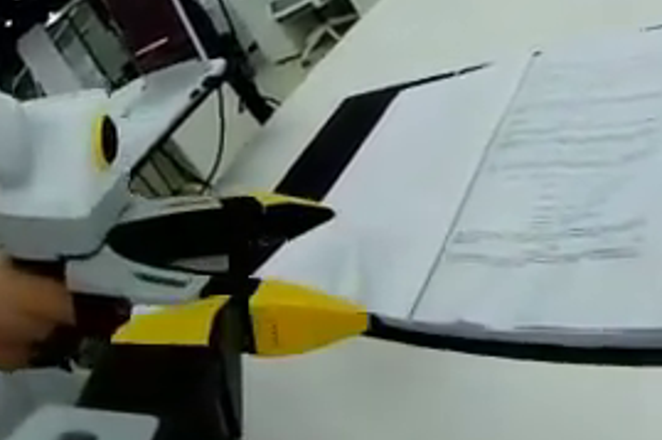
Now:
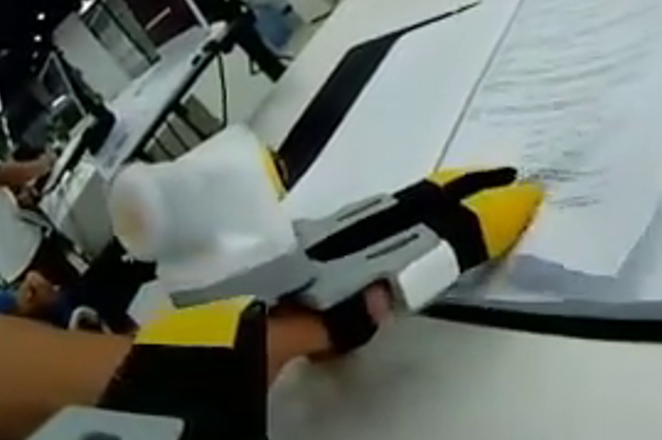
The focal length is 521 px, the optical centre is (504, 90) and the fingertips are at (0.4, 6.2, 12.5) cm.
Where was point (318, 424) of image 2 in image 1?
out of view
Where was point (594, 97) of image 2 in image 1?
[604, 159]
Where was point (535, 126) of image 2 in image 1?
[548, 180]
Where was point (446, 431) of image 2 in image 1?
out of view
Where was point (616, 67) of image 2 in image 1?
[624, 133]
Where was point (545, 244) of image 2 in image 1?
[559, 286]
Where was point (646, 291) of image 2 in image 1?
[659, 322]
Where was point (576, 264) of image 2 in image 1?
[589, 303]
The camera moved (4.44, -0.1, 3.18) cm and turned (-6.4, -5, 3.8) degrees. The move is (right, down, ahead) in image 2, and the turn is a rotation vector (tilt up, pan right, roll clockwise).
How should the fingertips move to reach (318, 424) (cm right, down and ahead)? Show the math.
In image 1: out of view, so can't triangulate
Depth by eye ~ 23.5 cm
Right of the camera ~ -10.5 cm
Down from the camera ~ 18.7 cm
Offset = (right, down, depth) - fingertips = (-10.5, 18.7, 23.5) - (0.4, 6.2, 12.5) = (-10.9, 12.5, 11.0) cm
Between the fingers? no
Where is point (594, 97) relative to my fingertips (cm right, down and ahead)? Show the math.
In image 1: (604, 159)
Lens distortion: small
With the camera's turn undone = (604, 159) rotated by (6.4, 5, -3.8) degrees = (654, 93)
Shift in x = 654 - 594 = 60 px
Pixels from centre = 654 - 504 = 150 px
Depth = (focal length * move right - pixels from centre * move ahead) / shift = (521 * 4.44 - 150 * 3.18) / 60 = (2313.24 - 477) / 60 = 1836.24 / 60 = 30.6 cm
Right of the camera = (x - centre x) * depth / focal length = (594 - 504) * 30.6 / 521 = 5.3 cm
Down from the camera = (y - centre y) * depth / focal length = (97 - 90) * 30.6 / 521 = 0.4 cm
Offset = (right, down, depth) - fingertips = (5.3, 0.4, 30.6) - (0.4, 6.2, 12.5) = (4.9, -5.8, 18.1) cm
Between the fingers? no
